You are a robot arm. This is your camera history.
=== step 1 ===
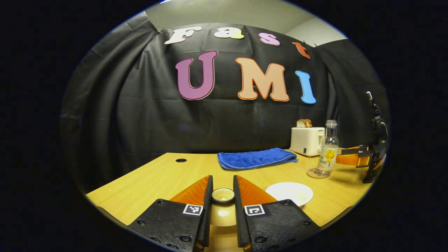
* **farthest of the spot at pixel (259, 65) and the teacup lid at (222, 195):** The spot at pixel (259, 65).
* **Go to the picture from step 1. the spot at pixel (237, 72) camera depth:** 570 mm.
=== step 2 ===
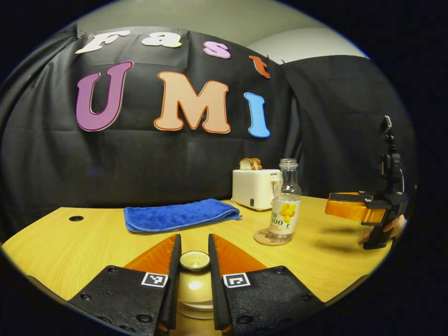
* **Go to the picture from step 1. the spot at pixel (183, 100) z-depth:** 586 mm.
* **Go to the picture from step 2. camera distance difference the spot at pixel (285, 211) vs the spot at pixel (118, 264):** 117 mm.
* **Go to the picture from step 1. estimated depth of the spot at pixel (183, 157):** 542 mm.
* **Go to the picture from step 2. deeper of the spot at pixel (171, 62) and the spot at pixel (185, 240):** The spot at pixel (171, 62).
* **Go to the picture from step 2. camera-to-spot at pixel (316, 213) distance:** 431 mm.
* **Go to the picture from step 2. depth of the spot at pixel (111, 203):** 438 mm.
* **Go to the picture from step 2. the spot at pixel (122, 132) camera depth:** 438 mm.
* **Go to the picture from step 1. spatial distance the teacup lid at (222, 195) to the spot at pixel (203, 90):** 563 mm.
